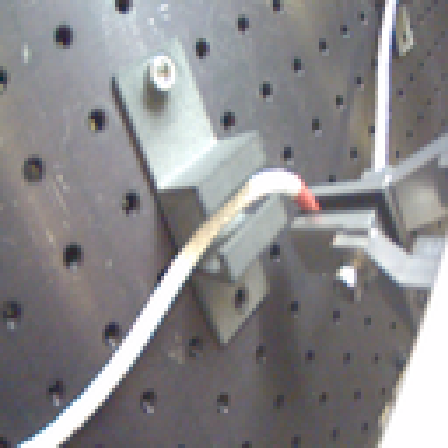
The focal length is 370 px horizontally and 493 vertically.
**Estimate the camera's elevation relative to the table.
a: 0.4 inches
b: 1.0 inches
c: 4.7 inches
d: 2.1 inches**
c

